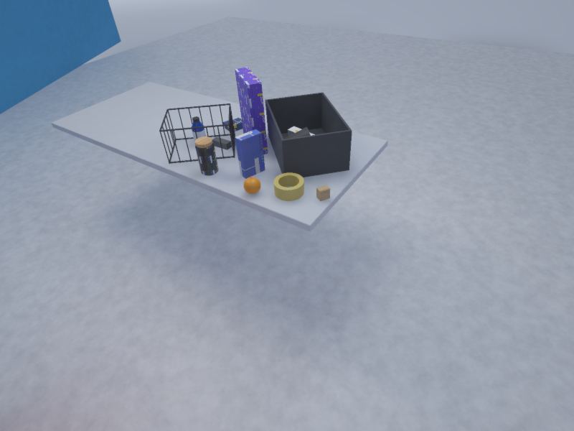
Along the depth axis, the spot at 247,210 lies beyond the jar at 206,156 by 0.95m.
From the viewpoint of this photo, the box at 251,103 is 1.41m away.
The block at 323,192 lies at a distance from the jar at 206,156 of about 0.47m.
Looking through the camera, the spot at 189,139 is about 1.70m away.
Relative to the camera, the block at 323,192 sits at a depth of 1.28m.
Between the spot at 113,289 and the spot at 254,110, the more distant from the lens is the spot at 113,289.
